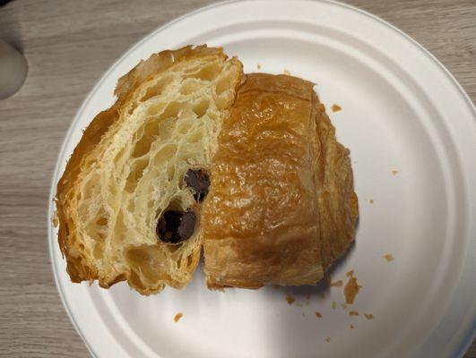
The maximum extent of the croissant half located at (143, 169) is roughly 99 millimeters.
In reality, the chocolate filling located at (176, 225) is 16 millimeters wide.
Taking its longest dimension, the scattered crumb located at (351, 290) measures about 12 millimeters.
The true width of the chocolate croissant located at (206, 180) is 112 millimeters.
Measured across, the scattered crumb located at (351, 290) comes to 6 millimeters.
